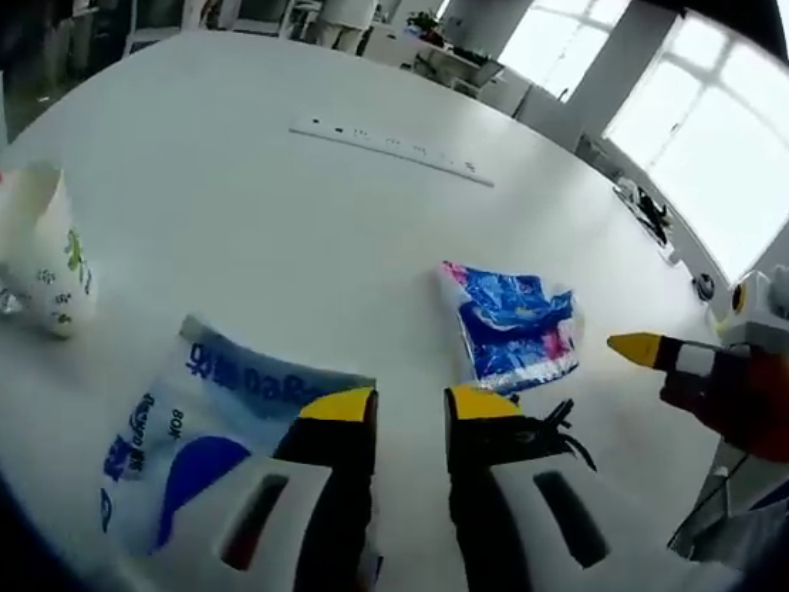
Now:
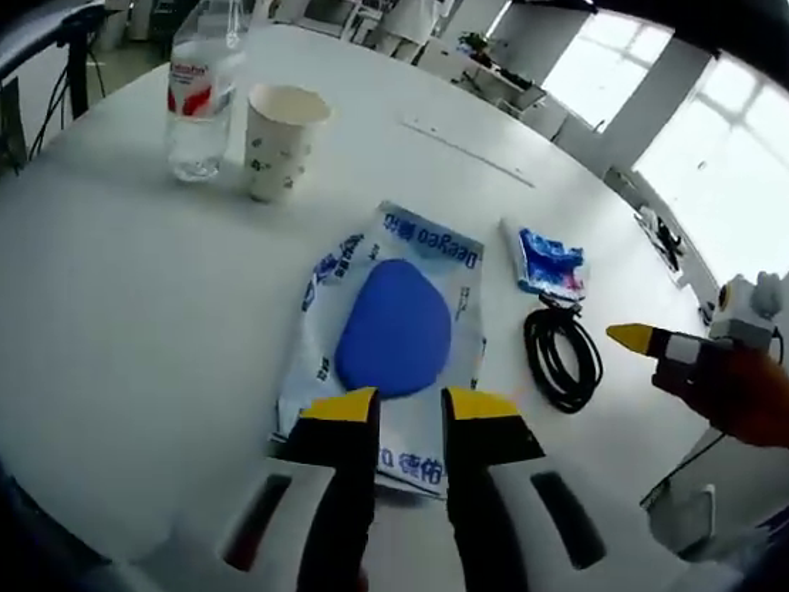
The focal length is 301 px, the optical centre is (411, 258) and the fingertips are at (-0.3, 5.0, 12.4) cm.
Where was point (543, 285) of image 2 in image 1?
[507, 377]
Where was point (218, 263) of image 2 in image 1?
out of view
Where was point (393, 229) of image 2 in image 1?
[205, 373]
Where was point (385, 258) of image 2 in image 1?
[192, 434]
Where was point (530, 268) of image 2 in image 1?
[483, 357]
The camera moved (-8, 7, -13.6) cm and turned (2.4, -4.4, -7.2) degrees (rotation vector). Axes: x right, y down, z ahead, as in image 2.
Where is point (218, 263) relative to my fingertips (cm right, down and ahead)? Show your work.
Match in image 1: out of view, so can't triangulate
Depth ≈ 17.3 cm
Right of the camera ≈ -13.1 cm
Down from the camera ≈ 0.4 cm
Offset = (right, down, depth) - fingertips = (-13.1, 0.4, 17.3) - (-0.3, 5.0, 12.4) = (-12.8, -4.6, 4.9) cm
Between the fingers? no
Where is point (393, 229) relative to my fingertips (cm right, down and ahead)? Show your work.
Match in image 1: (205, 373)
Lens distortion: too large to triangulate
Depth ≈ 24.8 cm
Right of the camera = (x - centre x) · depth / focal length = (393 - 411) · 24.8 / 301 = -1.5 cm
Down from the camera = (y - centre y) · depth / focal length = (229 - 258) · 24.8 / 301 = -2.4 cm
Offset = (right, down, depth) - fingertips = (-1.5, -2.4, 24.8) - (-0.3, 5.0, 12.4) = (-1.2, -7.4, 12.4) cm
Between the fingers? no
